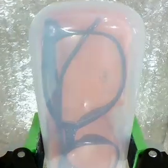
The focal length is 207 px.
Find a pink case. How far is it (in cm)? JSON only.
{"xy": [86, 98], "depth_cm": 10.9}
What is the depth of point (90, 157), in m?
0.123
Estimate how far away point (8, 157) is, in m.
0.099
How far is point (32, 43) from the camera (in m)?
0.102
